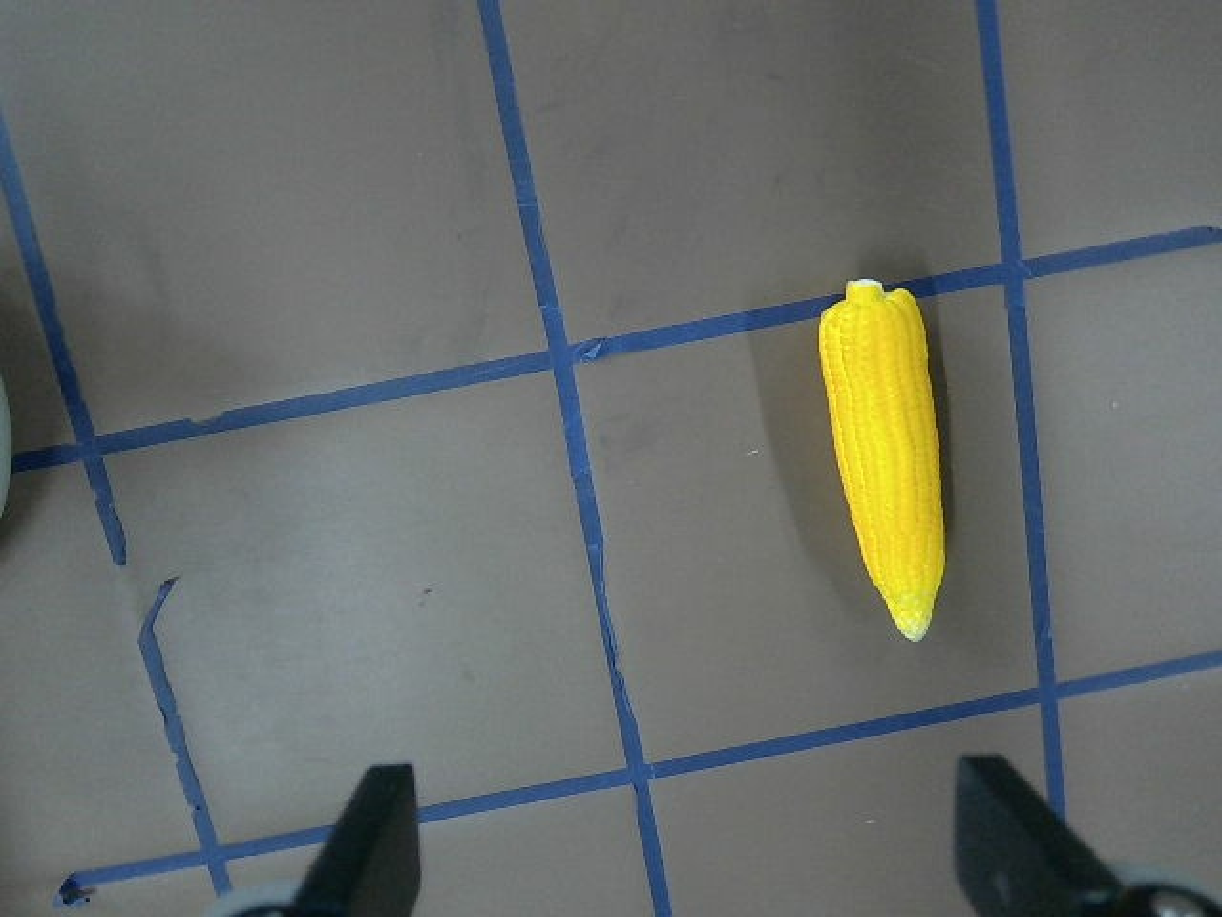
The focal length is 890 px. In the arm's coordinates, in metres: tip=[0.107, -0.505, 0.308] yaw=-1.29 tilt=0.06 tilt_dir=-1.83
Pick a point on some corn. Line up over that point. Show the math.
Corn: pixel (871, 335)
Where the gripper would land: (612, 491)
Gap right in the picture ≈ 0.123 m
Gap up in the picture ≈ 0.079 m
Picture right, in the arm's axes = (cos(yaw), sin(yaw)) = (cos(-1.29), sin(-1.29)) = (0.277, -0.961)
Picture up, in the arm's axes = (-sin(yaw), cos(yaw)) = (0.961, 0.277)
Move = gap right · picture right + gap up · picture up = 0.123 · (0.277, -0.961) + 0.079 · (0.961, 0.277) = (0.110, -0.096) m
New position = tip + move = (0.107, -0.505) + (0.110, -0.096) = (0.217, -0.601) m
Length of the move = √(0.110² + (-0.096)²) = 0.146 m
Lined up already (within 0.02 m)? 0.146 ≥ 0.02, so no
